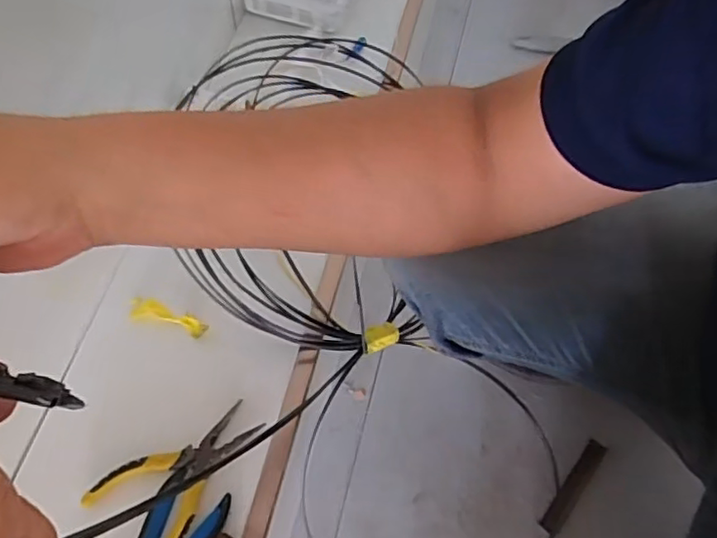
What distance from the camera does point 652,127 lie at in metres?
0.27

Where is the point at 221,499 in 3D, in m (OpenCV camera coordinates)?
(-0.119, 0.200, 0.527)

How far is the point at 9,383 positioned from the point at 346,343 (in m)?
0.40

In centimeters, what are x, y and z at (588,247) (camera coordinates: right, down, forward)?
(15.9, -1.5, 42.2)

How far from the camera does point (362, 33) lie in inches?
30.06

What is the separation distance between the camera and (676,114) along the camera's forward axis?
26.5cm

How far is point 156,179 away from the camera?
0.898ft

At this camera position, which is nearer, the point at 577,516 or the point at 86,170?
the point at 86,170

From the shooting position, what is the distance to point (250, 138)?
0.30 metres

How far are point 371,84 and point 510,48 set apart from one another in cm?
36.1

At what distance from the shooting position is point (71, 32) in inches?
25.05

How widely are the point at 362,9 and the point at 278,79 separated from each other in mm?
222

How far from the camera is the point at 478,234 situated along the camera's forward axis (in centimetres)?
37.1

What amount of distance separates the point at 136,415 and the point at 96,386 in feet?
0.16

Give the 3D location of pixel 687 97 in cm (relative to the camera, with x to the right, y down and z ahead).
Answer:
(13.9, -7.3, 25.8)

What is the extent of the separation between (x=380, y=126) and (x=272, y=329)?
29.2 centimetres

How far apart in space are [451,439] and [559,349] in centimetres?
33.5

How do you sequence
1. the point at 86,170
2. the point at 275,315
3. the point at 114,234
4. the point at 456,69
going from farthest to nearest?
the point at 456,69 → the point at 275,315 → the point at 114,234 → the point at 86,170

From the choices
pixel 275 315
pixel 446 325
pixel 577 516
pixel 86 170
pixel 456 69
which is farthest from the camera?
pixel 456 69

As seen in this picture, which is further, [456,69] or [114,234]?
[456,69]

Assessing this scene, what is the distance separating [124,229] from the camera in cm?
28.4

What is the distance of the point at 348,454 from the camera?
0.74 m

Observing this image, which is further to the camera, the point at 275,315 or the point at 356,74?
the point at 356,74
